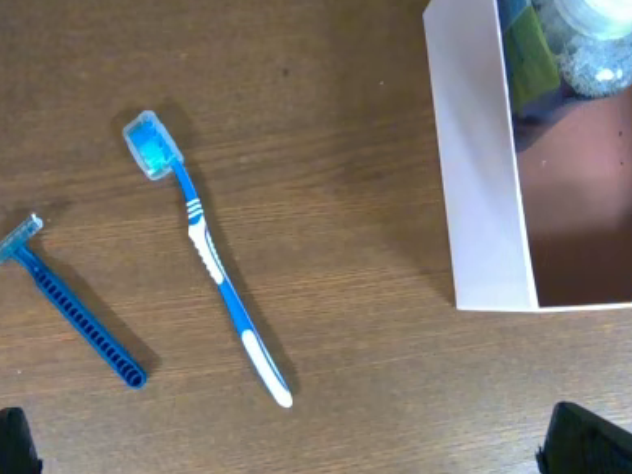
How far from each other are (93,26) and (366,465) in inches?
12.32

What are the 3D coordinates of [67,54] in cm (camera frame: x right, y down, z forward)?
(-15.3, -11.3, 32.0)

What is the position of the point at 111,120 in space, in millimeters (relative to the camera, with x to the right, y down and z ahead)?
(-125, -71, 317)

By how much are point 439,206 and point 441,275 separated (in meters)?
0.042

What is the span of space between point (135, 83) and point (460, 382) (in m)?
0.268

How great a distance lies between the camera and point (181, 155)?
0.318m

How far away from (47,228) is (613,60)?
30.5cm

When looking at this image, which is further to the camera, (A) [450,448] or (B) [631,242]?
(B) [631,242]

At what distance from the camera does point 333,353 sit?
0.311m

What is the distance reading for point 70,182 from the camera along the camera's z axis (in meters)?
0.309

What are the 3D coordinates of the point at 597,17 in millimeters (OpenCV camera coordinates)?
(116, -91, 223)

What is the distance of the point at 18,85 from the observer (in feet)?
1.031

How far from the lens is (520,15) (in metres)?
0.252

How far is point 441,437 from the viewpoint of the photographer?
311 mm

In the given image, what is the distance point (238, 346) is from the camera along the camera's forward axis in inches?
12.05

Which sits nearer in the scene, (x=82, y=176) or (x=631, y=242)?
(x=82, y=176)

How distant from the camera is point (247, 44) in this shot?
1.089 ft

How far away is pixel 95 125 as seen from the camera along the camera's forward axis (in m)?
0.315

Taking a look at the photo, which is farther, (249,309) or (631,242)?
(631,242)

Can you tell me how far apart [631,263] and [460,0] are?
0.192m

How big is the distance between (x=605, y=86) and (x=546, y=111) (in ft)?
0.119
